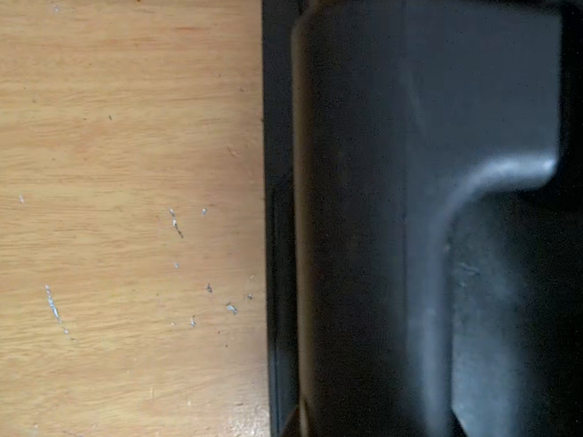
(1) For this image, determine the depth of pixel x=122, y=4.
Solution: roughly 24.4cm
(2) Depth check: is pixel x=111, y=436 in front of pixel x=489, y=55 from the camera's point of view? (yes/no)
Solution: no
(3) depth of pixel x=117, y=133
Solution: roughly 25.2cm
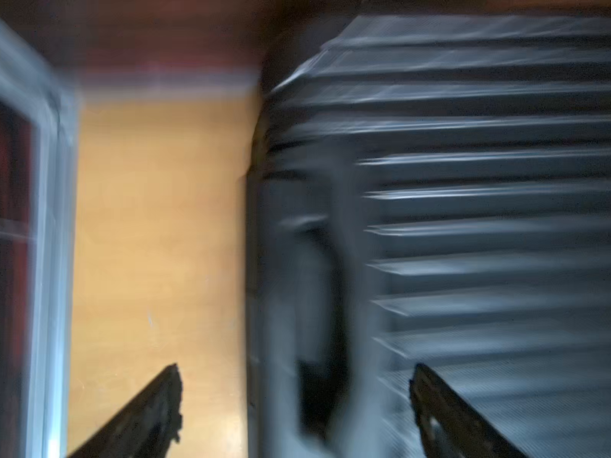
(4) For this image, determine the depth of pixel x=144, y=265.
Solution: roughly 32.6cm
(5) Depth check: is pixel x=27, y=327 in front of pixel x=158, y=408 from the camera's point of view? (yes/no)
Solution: no
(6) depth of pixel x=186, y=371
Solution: roughly 31.2cm
